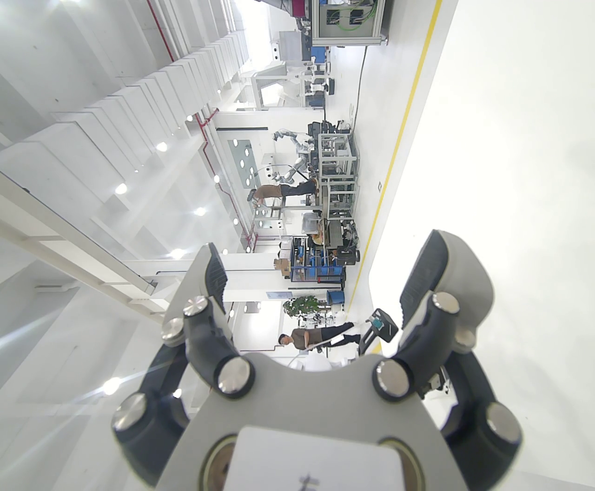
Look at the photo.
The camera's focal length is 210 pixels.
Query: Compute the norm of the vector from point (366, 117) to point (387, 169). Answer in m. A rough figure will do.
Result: 1.43 metres
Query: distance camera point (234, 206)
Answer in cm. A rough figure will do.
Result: 644 centimetres
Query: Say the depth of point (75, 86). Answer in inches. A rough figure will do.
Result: 106 inches
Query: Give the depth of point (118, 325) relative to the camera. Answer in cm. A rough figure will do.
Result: 391 centimetres
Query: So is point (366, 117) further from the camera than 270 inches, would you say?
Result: no
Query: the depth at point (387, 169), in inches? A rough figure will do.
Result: 103 inches
